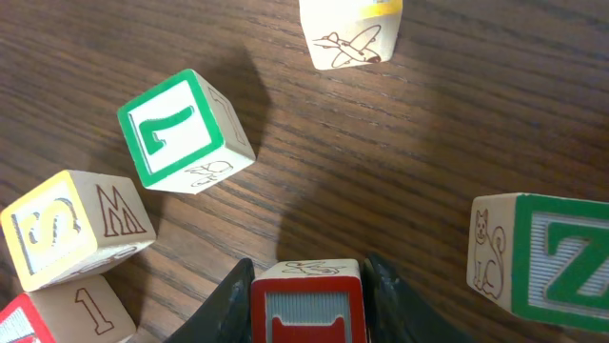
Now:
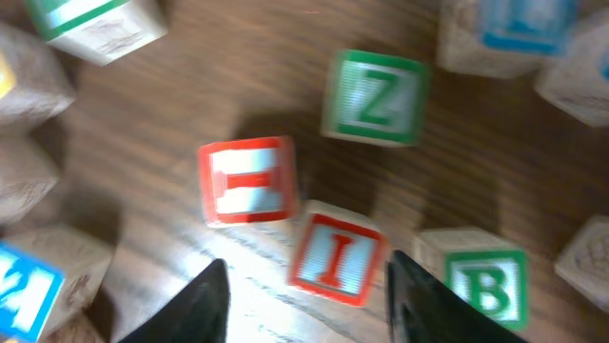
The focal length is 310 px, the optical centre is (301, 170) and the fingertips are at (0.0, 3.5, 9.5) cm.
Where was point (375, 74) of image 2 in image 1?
[575, 232]
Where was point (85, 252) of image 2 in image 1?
out of view
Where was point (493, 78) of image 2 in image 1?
out of view
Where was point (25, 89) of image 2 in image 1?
[106, 247]
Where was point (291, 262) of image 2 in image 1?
out of view
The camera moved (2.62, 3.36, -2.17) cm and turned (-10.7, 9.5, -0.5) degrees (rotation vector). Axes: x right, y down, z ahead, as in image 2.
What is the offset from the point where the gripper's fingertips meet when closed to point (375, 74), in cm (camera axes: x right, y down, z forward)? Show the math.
In image 1: (575, 232)
Lens distortion: small
Corrected for the turn = (575, 232) rotated by (10.7, -9.5, 0.5) degrees = (490, 171)
Shift in x = 490 - 375 = 115 px
Pixels from centre = 490 - 301 = 189 px
Depth = (focal length * move right - pixels from centre * move ahead) / shift = (310 * 2.62 - 189 * (-2.17)) / 115 = (812.2 - (-410.13)) / 115 = 1222.33 / 115 = 10.6 cm
Right of the camera = (x - centre x) * depth / focal length = (375 - 301) * 10.6 / 310 = 2.5 cm
Down from the camera = (y - centre y) * depth / focal length = (74 - 170) * 10.6 / 310 = -3.3 cm
From the fingertips = (right, down, depth) - fingertips = (2.5, -3.3, 10.6) - (0.0, 3.5, 9.5) = (2.5, -6.8, 1.1) cm
Is that point where the fingertips would close? no
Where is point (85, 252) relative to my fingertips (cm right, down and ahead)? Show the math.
In image 1: out of view, so can't triangulate
Depth ~ 13.0 cm
Right of the camera ~ -9.2 cm
Down from the camera ~ 3.5 cm
From the fingertips = (right, down, depth) - fingertips = (-9.2, 3.5, 13.0) - (0.0, 3.5, 9.5) = (-9.2, 0.0, 3.5) cm
Is that point where the fingertips would close? no
